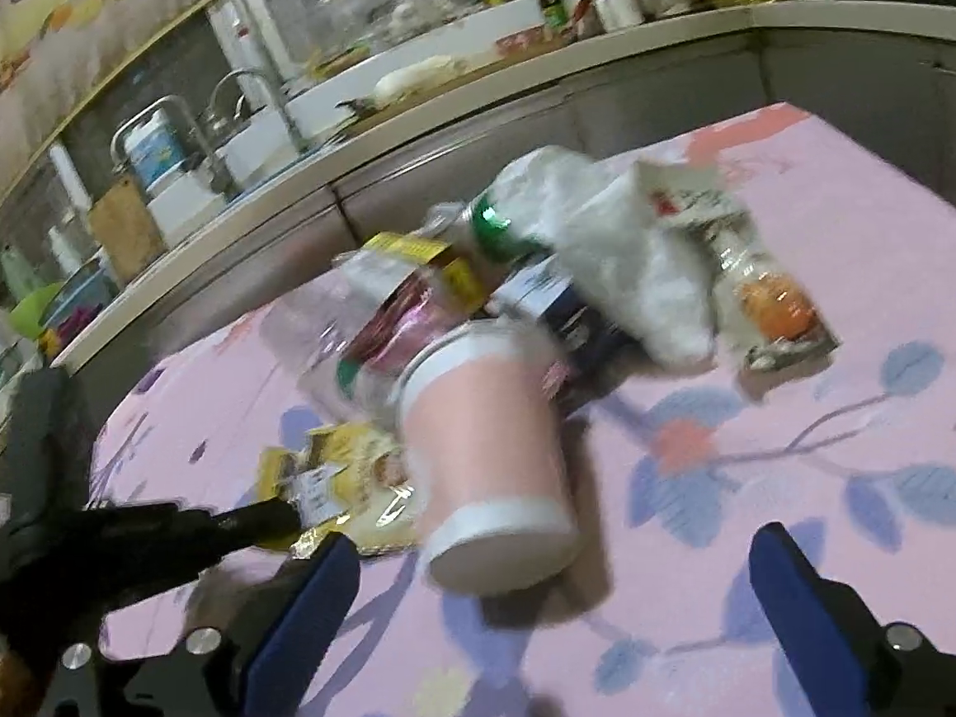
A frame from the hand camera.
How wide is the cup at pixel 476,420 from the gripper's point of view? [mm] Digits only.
54
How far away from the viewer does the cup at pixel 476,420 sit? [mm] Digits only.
171
